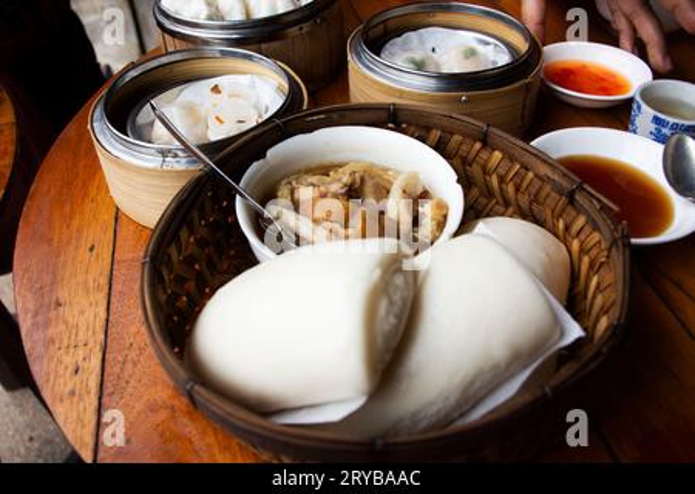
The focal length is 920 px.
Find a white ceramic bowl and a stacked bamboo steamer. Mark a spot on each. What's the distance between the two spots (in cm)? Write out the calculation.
White ceramic bowl: at (342, 153), depth ≈ 54.1 cm
Stacked bamboo steamer: at (169, 162), depth ≈ 51.8 cm
Difference across the image ≈ 9.8 cm
Depth difference = 54.1 − 51.8 = 2.3 cm
Straight-line distance = √(difference across the image² + depth difference²) = √(9.8² + 2.3²) = 10.1 cm
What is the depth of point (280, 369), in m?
0.404
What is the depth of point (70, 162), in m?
0.611
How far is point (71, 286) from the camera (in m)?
0.517
